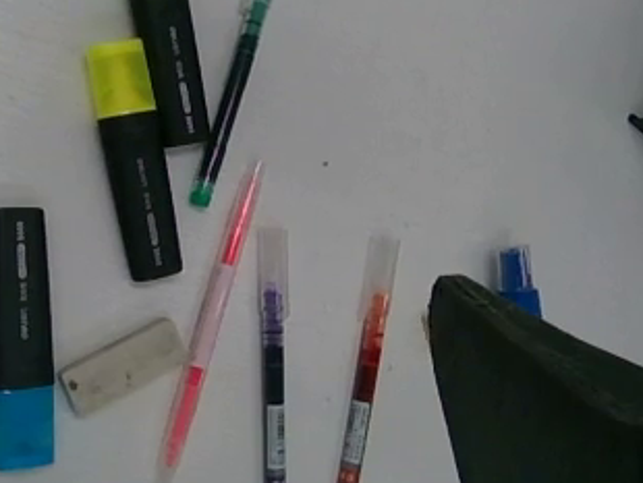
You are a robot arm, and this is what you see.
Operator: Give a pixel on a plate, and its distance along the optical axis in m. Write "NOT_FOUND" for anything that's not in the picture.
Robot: NOT_FOUND
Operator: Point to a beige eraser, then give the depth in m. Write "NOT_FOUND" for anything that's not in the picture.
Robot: (x=121, y=363), 0.339 m
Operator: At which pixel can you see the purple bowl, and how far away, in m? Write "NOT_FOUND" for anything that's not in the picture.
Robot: NOT_FOUND
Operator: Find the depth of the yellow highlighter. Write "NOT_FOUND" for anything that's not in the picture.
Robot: around 0.339 m
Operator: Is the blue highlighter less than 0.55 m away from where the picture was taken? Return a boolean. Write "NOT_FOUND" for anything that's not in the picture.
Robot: true
